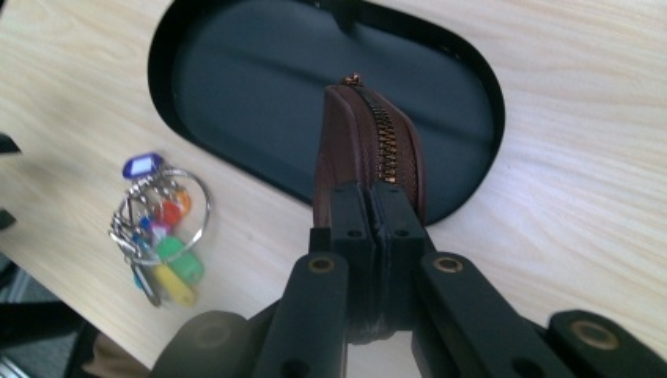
In camera coordinates, the tray at <260, 87> has a depth of 29.7 cm.
Relative to the camera, the pouch at <370, 145> sits at a depth of 13.7 cm.
The pouch at <370, 145> and the tray at <260, 87> sit about 19.2 cm from each other.
The photo places the spot at <571, 167> at a depth of 23.1 cm.
In camera coordinates, the spot at <554, 49> has a depth of 23.8 cm.
Relative to the camera, the spot at <55, 262> sits at a depth of 34.5 cm.
The spot at <403, 326> lies at roughly 8.2 cm from the camera.
Judging by eye, the spot at <265, 19> is 30.0 cm from the camera.
